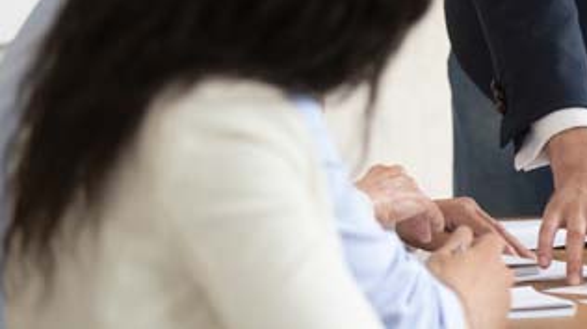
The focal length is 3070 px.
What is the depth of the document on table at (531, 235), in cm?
356.9
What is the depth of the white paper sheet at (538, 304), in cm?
322.3
